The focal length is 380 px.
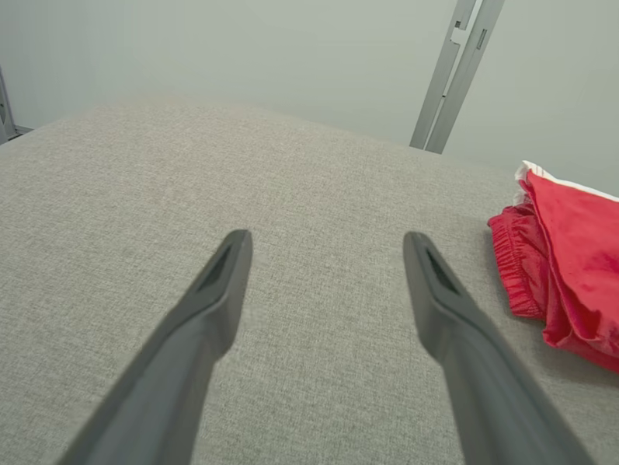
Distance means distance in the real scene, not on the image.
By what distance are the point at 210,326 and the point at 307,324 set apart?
0.519ft

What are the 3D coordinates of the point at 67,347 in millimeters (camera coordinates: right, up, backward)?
(-129, -61, -201)

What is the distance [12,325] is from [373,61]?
0.73 meters

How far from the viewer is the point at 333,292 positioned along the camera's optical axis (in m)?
0.25

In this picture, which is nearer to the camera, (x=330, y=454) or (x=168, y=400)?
(x=168, y=400)

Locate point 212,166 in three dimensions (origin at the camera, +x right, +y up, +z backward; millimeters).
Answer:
(-90, 62, -350)

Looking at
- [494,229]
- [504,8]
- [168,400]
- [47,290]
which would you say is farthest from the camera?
[504,8]

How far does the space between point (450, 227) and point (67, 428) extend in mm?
300

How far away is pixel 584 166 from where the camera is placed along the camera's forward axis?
0.77 m

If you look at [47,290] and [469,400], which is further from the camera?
[47,290]

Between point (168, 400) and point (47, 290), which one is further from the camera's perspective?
point (47, 290)

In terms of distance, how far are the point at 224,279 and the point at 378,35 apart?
0.76 metres

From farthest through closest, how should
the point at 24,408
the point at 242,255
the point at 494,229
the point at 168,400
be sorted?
the point at 494,229, the point at 24,408, the point at 242,255, the point at 168,400

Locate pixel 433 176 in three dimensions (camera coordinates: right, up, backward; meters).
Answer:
(0.139, 0.063, -0.417)

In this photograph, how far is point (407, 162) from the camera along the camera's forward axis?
435 mm

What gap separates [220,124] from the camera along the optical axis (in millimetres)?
439

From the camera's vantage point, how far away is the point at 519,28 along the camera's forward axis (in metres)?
0.66

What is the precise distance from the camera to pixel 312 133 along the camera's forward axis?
0.46 m

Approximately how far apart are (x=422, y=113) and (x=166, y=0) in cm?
57.8

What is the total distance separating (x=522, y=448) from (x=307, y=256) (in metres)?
0.22

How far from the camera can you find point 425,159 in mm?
458

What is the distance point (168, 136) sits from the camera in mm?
394

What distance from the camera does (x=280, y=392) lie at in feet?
0.66
